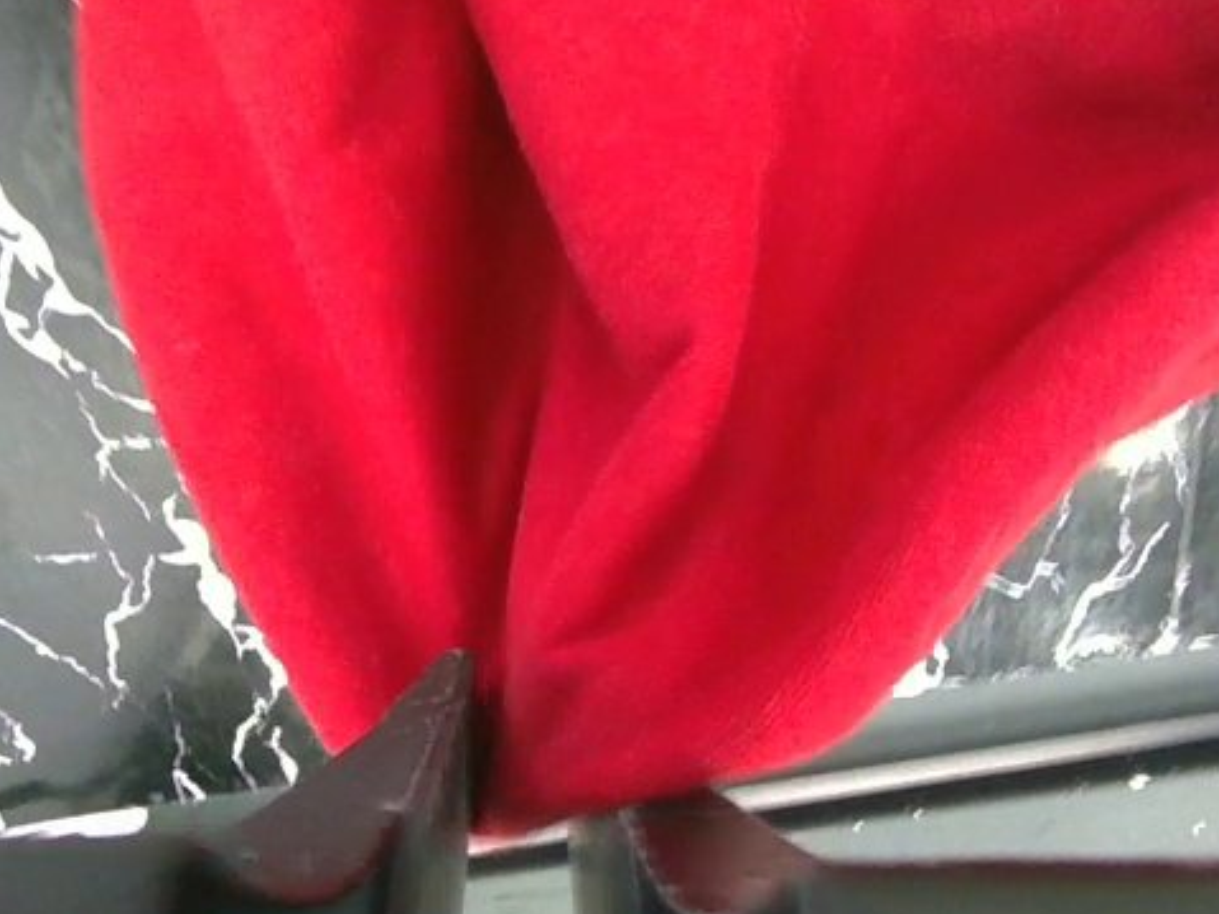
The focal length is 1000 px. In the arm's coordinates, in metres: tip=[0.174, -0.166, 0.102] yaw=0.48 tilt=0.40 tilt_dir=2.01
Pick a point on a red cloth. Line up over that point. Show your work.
Red cloth: pixel (632, 311)
Going straight down, the gripper lands at: (515, 451)
Gap right in the image ≈ 0.017 m
Gap up in the image ≈ 0.048 m
Image right, in the arm's axes = (cos(yaw), sin(yaw)) = (cos(0.48), sin(0.48)) = (0.887, 0.462)
Image up, in the arm's axes = (-sin(yaw), cos(yaw)) = (-0.462, 0.887)
Move = gap right × image right + gap up × image up = 0.017 × (0.887, 0.462) + 0.048 × (-0.462, 0.887) = (-0.007, 0.050) m
New position = tip + move = (0.174, -0.166) + (-0.007, 0.050) = (0.167, -0.116) m
Distance to move = √((-0.007)² + 0.050²) = 0.050 m
Lined up to begin with (within 0.02 m)? 0.050 ≥ 0.02, so no
